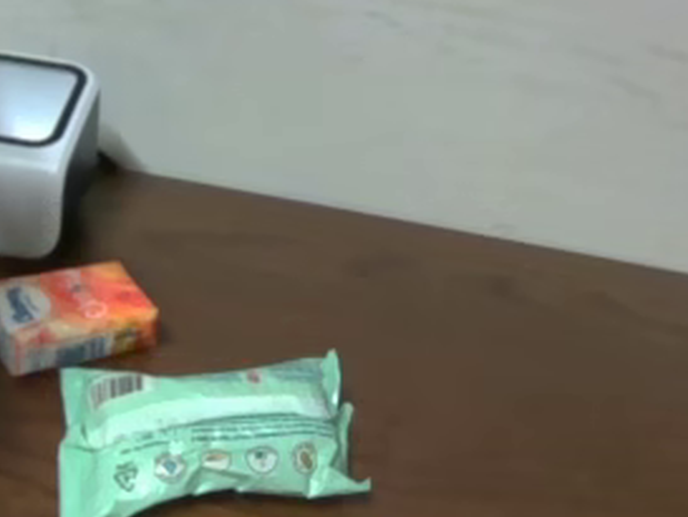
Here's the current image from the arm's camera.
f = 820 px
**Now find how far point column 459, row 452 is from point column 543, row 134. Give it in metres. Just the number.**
0.283

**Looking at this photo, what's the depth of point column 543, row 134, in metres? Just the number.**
0.588

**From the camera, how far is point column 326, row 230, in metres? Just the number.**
0.581

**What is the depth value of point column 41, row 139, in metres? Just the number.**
0.471

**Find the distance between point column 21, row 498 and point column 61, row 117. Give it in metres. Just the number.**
0.252

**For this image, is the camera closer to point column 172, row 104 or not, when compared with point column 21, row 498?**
No.

